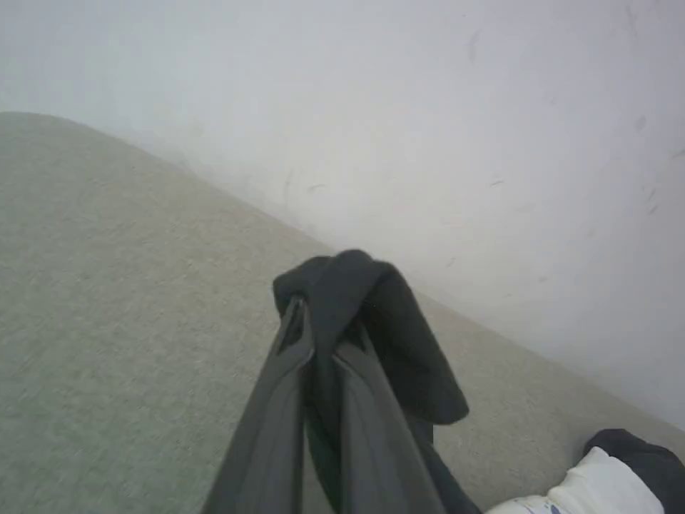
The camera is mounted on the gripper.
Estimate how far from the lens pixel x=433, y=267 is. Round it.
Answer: ~21 inches
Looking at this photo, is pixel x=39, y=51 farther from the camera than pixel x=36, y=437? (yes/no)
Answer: Yes
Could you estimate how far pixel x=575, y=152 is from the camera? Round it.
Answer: ~16 inches
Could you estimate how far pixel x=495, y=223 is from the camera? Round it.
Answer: ~18 inches
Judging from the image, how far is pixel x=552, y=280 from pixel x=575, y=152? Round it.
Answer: ~7 inches
